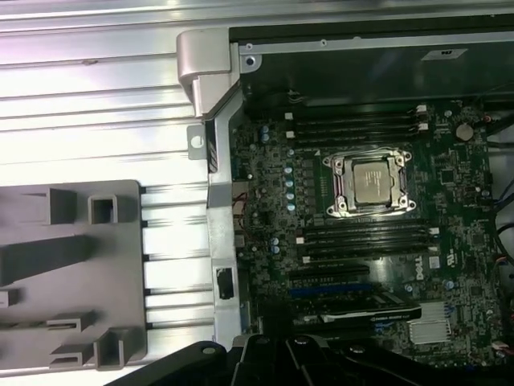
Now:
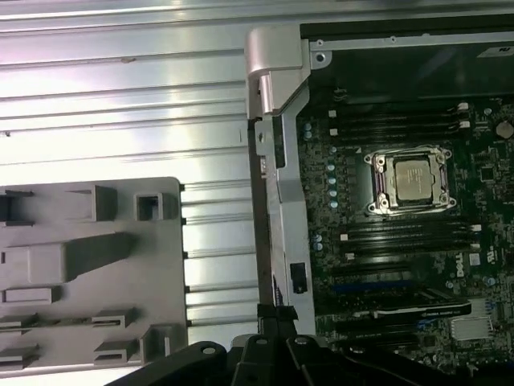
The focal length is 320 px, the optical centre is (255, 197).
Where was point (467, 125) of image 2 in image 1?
[426, 127]
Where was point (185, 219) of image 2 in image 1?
[146, 222]
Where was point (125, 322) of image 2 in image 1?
[81, 325]
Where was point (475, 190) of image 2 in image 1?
[435, 193]
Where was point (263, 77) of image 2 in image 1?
[195, 81]
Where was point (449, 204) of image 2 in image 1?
[408, 207]
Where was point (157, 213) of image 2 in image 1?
[112, 216]
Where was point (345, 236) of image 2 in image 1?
[301, 239]
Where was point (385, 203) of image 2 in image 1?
[344, 205]
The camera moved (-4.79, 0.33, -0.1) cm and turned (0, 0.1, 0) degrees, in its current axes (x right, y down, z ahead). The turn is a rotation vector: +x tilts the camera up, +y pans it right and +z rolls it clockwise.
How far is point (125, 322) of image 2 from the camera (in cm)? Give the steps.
Match in image 1: (81, 325)
Lens distortion: small
Without the rotation = (81, 325) rotated by (0, -0.1, 0) degrees = (80, 325)
Parallax in x = 80 − 125 = -45 px
Pixels from centre = 80 − 255 = -175 px
Depth = (focal length × move right − pixels from centre × move ahead) ÷ parallax = (320 × (-4.79) − (-175) × (-0.1)) ÷ (-45) = (-1532.8 − 17.5) ÷ (-45) = -1550.3 ÷ (-45) = 34.5 cm
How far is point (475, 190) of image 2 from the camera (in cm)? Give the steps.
Match in image 1: (435, 193)
Lens distortion: small
Without the rotation = (435, 193) rotated by (0, -0.1, 0) degrees = (434, 193)
Parallax in x = 434 − 475 = -41 px
Pixels from centre = 434 − 255 = 179 px
Depth = (focal length × move right − pixels from centre × move ahead) ÷ parallax = (320 × (-4.79) − 179 × (-0.1)) ÷ (-41) = (-1532.8 − (-17.9)) ÷ (-41) = -1514.9 ÷ (-41) = 36.9 cm
